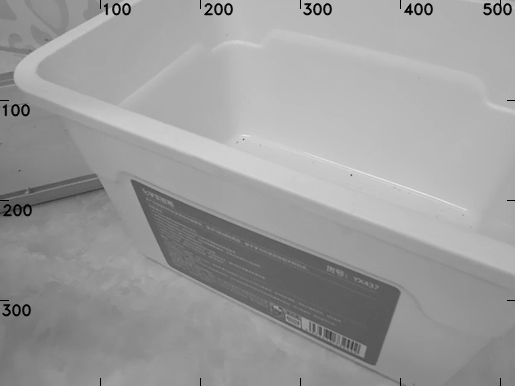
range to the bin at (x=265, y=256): 24.4 cm
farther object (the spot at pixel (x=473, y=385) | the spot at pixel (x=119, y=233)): the spot at pixel (x=119, y=233)
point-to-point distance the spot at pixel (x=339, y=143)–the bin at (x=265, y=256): 20.7 cm
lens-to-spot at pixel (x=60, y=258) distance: 37.6 cm
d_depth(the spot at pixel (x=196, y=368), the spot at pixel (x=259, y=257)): 4.9 cm
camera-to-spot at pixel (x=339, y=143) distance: 41.5 cm
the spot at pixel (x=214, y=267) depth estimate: 29.3 cm
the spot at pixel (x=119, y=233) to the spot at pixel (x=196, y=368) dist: 15.2 cm
